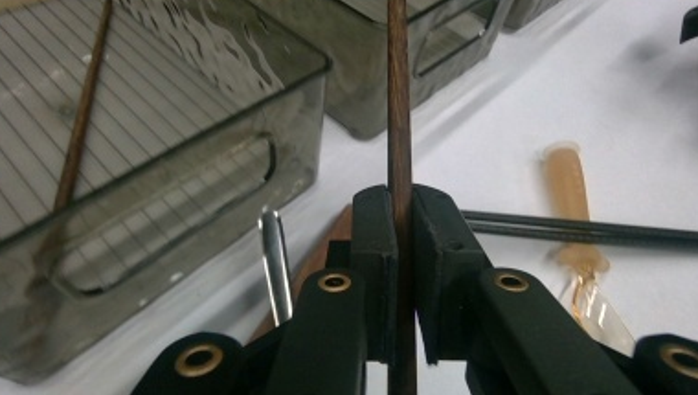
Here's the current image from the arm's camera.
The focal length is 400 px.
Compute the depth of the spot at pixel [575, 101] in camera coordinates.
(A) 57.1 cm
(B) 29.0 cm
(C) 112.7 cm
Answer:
(B) 29.0 cm
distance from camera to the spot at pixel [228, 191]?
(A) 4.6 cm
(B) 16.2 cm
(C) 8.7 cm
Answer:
(B) 16.2 cm
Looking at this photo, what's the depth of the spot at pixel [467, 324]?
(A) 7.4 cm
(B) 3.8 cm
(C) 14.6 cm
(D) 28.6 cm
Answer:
(A) 7.4 cm
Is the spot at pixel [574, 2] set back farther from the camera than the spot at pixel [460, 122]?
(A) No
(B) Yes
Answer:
(B) Yes
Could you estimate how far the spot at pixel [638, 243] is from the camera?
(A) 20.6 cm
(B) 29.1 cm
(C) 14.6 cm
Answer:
(A) 20.6 cm
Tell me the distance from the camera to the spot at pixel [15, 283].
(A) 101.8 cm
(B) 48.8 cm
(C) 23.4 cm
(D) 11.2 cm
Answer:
(D) 11.2 cm
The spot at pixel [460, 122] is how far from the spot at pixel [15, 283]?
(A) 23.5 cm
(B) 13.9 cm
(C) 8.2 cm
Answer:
(A) 23.5 cm
